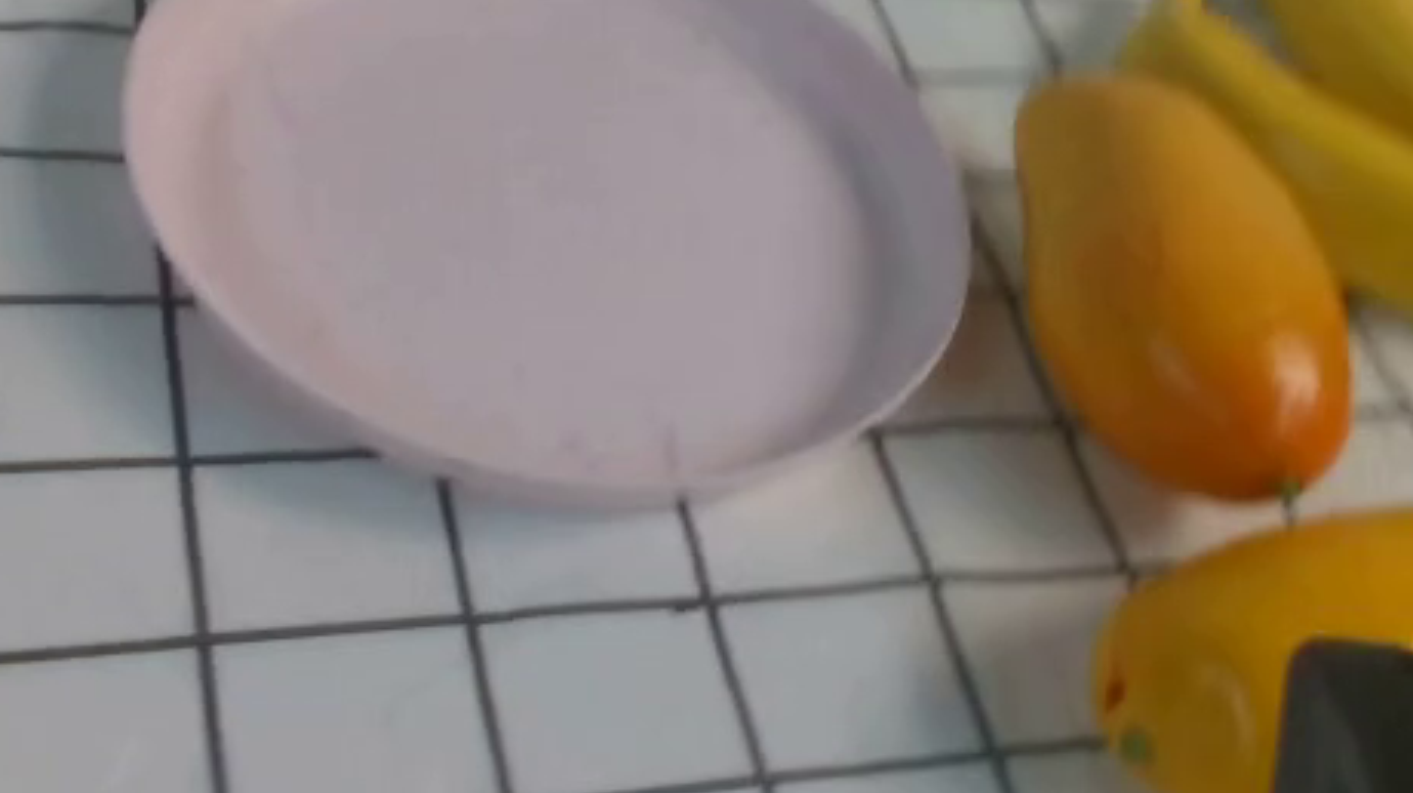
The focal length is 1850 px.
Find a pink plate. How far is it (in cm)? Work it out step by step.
Position in the image: (536, 176)
Edge pixels: (121, 110), (967, 279)
Size in pixels = √((967 − 121)² + (279 − 110)²) = 863 px
Real size ≈ 17.6 cm
Distance = focal length × real size / size in pixels = 1850 × 17.6 / 863 = 37.7 cm
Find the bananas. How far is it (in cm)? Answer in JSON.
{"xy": [1411, 210], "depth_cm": 43.3}
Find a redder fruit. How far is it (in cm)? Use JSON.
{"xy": [1181, 281], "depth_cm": 36.5}
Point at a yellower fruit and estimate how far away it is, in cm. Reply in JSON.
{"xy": [1350, 619], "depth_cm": 31.8}
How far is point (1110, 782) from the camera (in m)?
0.350
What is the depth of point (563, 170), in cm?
40.7
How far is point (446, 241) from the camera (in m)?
0.387
